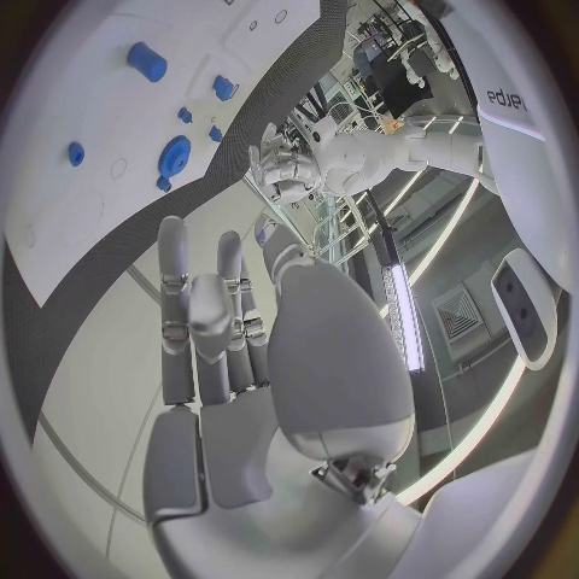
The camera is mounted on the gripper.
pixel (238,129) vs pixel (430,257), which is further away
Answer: pixel (430,257)
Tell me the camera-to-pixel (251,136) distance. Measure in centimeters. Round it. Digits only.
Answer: 44
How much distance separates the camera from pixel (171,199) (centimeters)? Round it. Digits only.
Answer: 30
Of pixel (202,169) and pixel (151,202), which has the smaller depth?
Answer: pixel (151,202)
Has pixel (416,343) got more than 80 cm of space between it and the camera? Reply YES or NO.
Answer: NO
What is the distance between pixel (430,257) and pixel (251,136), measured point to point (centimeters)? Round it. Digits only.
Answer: 198
